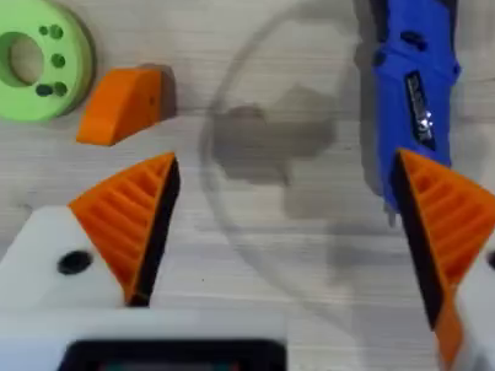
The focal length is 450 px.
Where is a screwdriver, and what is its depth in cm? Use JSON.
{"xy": [417, 64], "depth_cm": 27.6}
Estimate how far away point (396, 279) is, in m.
0.35
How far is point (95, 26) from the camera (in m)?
0.32
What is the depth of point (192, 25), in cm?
31.8
